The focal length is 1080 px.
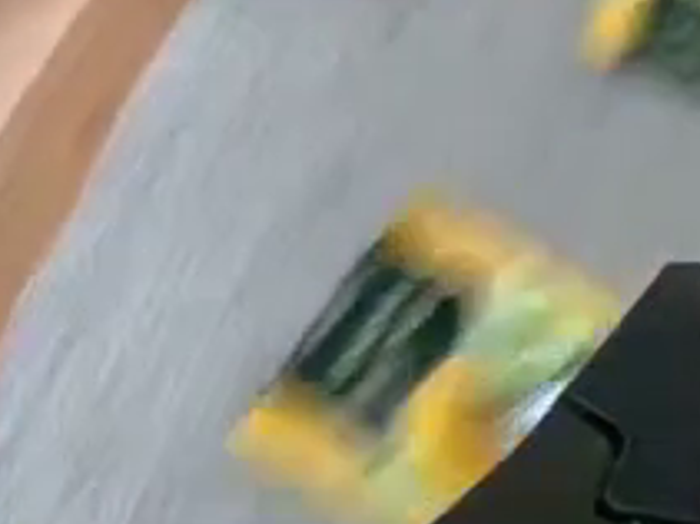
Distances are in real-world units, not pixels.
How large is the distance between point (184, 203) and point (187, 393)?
4.5cm

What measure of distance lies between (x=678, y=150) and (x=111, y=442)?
144mm

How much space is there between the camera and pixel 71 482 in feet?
0.79

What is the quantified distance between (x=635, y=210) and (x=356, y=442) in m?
0.08

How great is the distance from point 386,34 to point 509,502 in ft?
0.76

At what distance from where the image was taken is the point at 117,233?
263 millimetres

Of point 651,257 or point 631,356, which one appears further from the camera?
point 651,257

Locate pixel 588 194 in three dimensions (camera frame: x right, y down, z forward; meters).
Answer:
(0.058, -0.016, 0.259)

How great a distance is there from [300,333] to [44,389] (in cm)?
5.2

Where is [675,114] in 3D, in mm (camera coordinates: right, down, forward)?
(83, -37, 266)

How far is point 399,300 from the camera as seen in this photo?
9.79 inches

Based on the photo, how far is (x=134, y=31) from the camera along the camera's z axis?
28.6 centimetres

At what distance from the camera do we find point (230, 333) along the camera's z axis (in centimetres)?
25.1

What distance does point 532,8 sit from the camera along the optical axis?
0.926 ft

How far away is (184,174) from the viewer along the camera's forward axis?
26.8 centimetres

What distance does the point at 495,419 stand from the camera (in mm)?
236

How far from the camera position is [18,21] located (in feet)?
0.95

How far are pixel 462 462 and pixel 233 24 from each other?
0.13 m

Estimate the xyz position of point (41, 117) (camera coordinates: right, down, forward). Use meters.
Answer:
(-0.070, -0.035, 0.276)

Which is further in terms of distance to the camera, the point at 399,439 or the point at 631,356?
the point at 399,439
